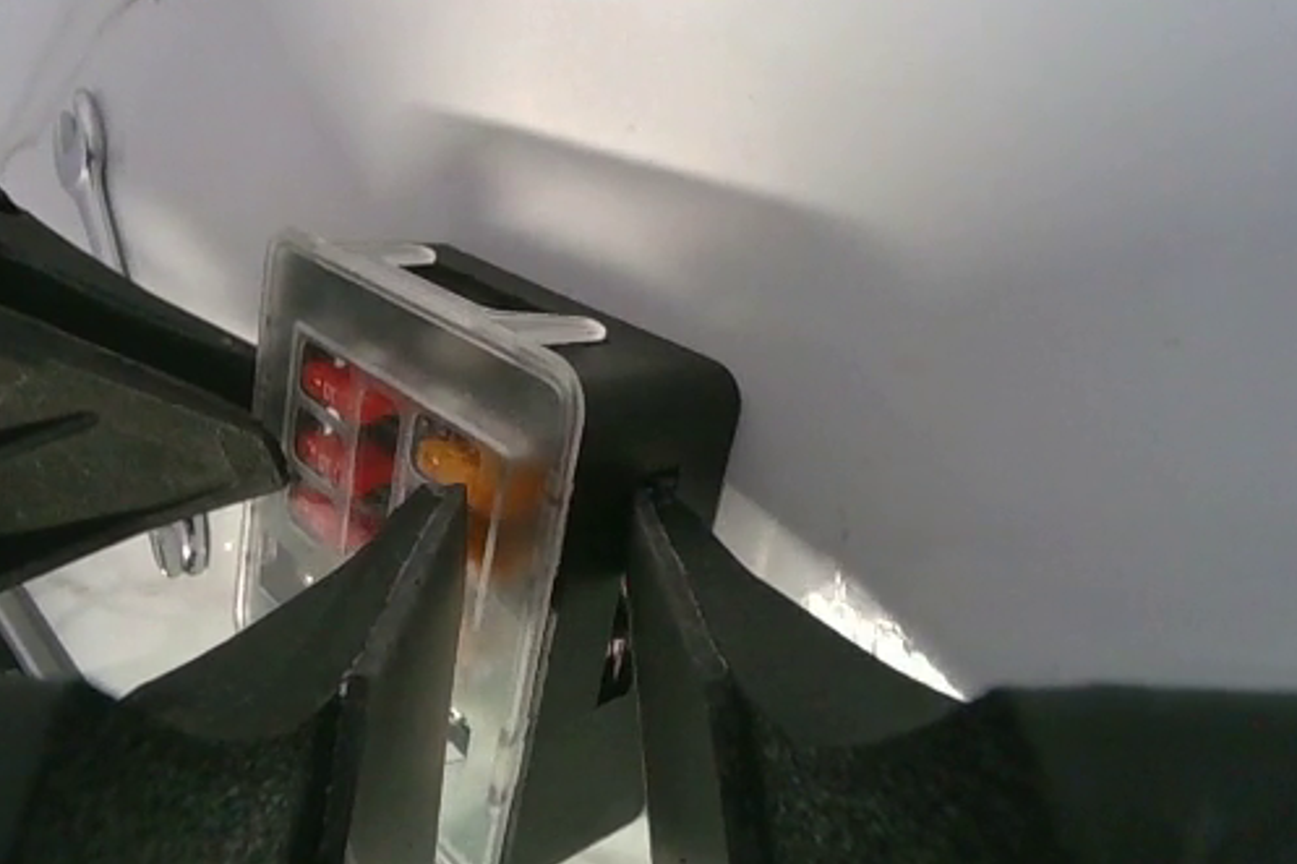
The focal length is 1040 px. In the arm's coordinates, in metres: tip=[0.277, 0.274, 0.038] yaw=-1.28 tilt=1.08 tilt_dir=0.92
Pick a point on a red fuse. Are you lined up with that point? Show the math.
Red fuse: at (330, 379)
Going straight down, the gripper lands at: (526, 504)
Error right in the picture ≈ -0.048 m
Error up in the picture ≈ 0.015 m
Picture right, in the arm's axes = (cos(yaw), sin(yaw)) = (cos(-1.28), sin(-1.28)) = (0.287, -0.958)
Picture up, in the arm's axes = (-sin(yaw), cos(yaw)) = (0.958, 0.287)
Move = error right × picture right + error up × picture up = -0.048 × (0.287, -0.958) + 0.015 × (0.958, 0.287) = (0.001, 0.050) m
Goal = tip + move = (0.277, 0.274) + (0.001, 0.050) = (0.278, 0.324) m
Length of the move = √(0.001² + 0.050²) = 0.050 m
Lined up (within 0.02 m)? 0.050 ≥ 0.02, so no
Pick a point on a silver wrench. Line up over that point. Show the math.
Silver wrench: at (79, 131)
Going straight down, the gripper lands at: (526, 504)
Error right in the picture ≈ -0.262 m
Error up in the picture ≈ 0.085 m
Picture right, in the arm's axes = (cos(yaw), sin(yaw)) = (cos(-1.28), sin(-1.28)) = (0.287, -0.958)
Picture up, in the arm's axes = (-sin(yaw), cos(yaw)) = (0.958, 0.287)
Move = error right × picture right + error up × picture up = -0.262 × (0.287, -0.958) + 0.085 × (0.958, 0.287) = (0.006, 0.275) m
Goal = tip + move = (0.277, 0.274) + (0.006, 0.275) = (0.283, 0.549) m
Length of the move = √(0.006² + 0.275²) = 0.275 m
Already lined up (within 0.02 m)? 0.275 ≥ 0.02, so no
